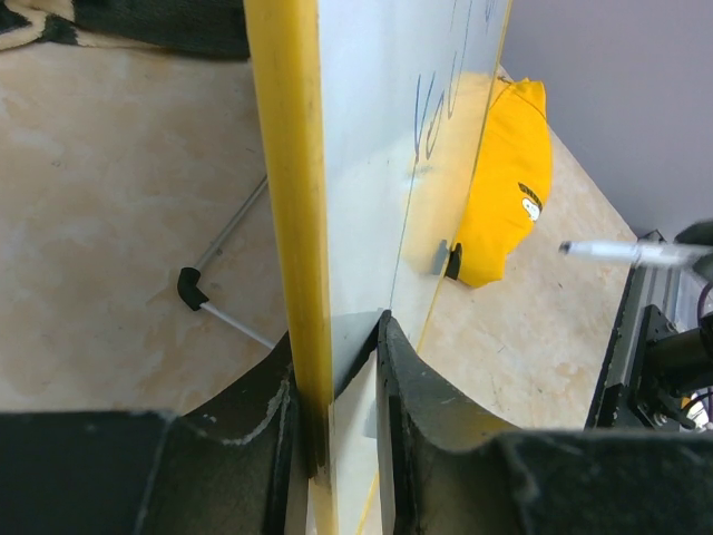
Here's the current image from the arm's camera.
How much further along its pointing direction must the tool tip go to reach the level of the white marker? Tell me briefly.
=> Around 52 mm forward.
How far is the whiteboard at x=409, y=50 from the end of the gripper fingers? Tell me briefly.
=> The fingertips are 82 mm from the whiteboard.
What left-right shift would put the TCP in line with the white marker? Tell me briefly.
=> 135 mm to the right, approximately.
